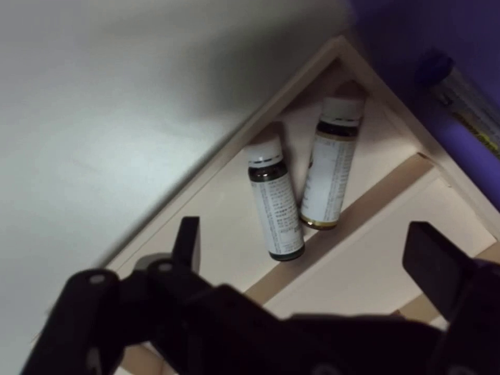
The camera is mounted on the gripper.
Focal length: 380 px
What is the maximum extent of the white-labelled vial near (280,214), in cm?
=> 7.3 centimeters.
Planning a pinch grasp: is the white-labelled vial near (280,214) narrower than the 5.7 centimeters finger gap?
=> Yep.
